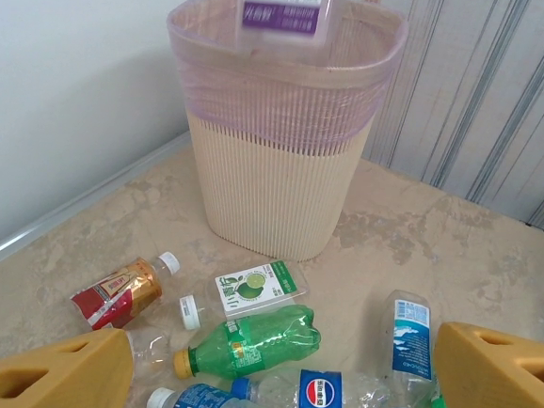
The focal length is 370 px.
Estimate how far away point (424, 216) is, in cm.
63.2
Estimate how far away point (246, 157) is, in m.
0.42
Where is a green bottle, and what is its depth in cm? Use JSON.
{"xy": [244, 346], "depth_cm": 38.6}
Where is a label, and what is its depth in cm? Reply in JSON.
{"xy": [321, 388], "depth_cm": 35.4}
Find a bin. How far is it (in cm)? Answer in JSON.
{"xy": [279, 129], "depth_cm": 38.1}
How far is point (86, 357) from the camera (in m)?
0.07
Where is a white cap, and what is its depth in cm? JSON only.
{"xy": [166, 257], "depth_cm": 48.1}
